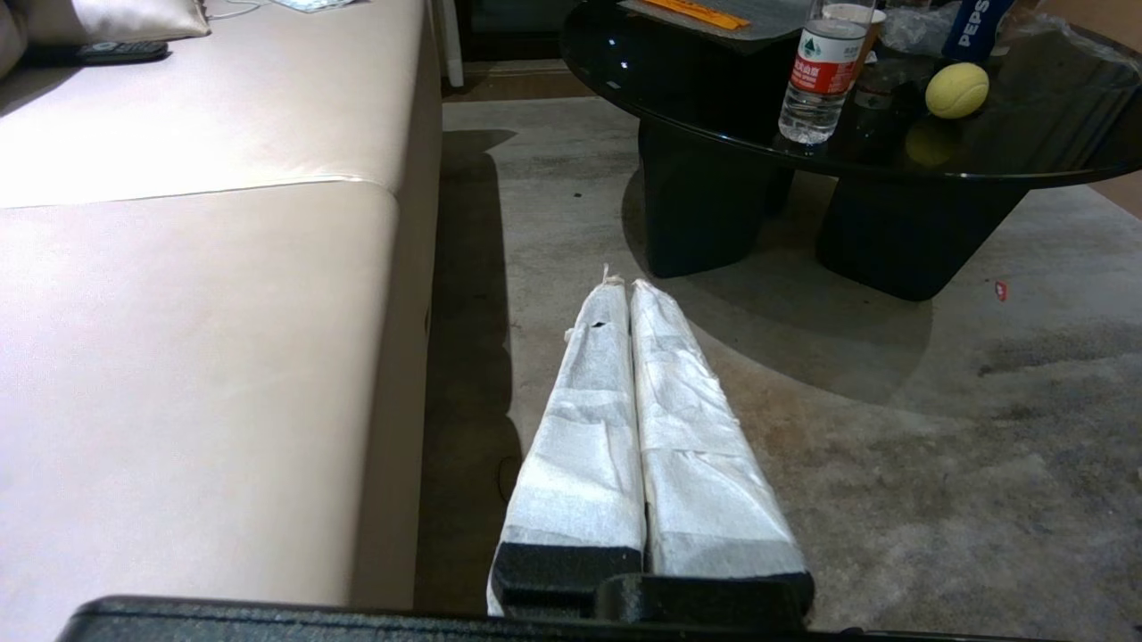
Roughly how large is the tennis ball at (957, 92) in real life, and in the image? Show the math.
Physical size ~ 6.3 cm
Edge pixels: (945, 67), (969, 114)
Apparent size = sqrt((969 - 945)**2 + (114 - 67)**2) = 53 px
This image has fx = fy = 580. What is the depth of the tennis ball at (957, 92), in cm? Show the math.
Depth = focal length * physical size / apparent size = 580 * 6.3 / 53 = 68.9 cm
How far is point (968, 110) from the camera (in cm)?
69.9
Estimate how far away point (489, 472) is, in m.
0.85
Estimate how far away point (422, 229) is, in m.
0.79
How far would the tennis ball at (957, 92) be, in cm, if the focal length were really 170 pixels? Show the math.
Depth = focal length * physical size / apparent size = 170 * 6.3 / 53 = 20.2 cm
